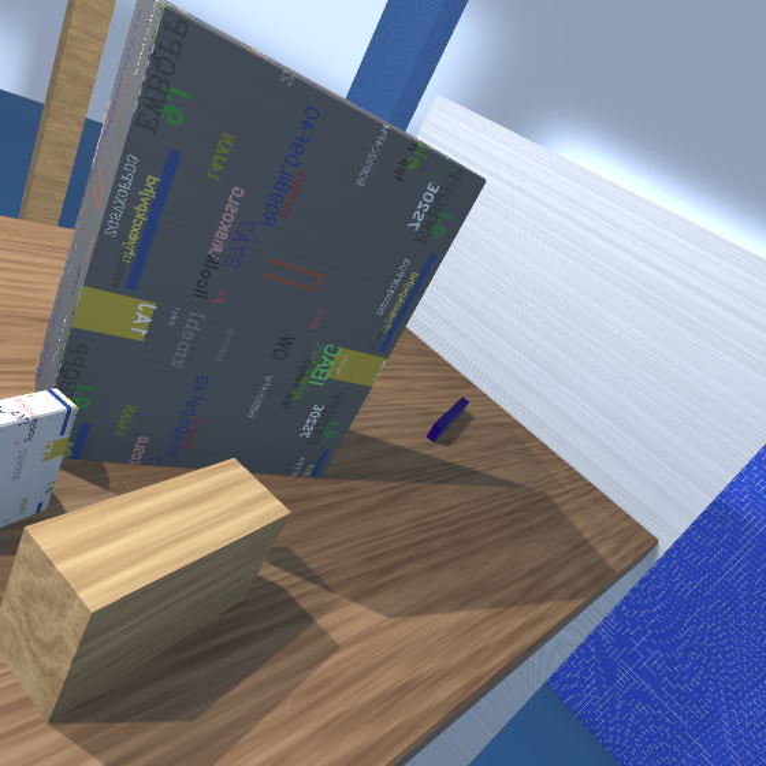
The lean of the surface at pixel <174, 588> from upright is 0°.
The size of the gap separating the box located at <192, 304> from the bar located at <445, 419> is 14.1 centimeters.
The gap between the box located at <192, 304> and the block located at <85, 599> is 5.9 centimeters.
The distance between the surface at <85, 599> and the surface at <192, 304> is 14.9 centimeters.
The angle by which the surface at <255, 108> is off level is 90°.
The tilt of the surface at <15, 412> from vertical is 89°.
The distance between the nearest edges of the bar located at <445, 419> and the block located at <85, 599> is 27.4 centimeters.
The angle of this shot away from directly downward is 67°.
